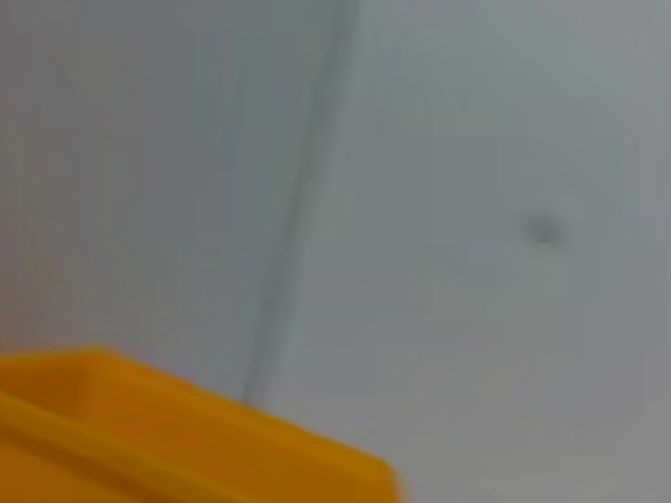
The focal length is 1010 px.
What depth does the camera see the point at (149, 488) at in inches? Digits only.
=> 15.9
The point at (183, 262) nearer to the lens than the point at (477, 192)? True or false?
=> True
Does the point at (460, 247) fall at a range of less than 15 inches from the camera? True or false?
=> False
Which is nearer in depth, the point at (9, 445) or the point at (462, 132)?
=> point at (9, 445)
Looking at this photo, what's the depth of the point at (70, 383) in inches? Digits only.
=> 21.4
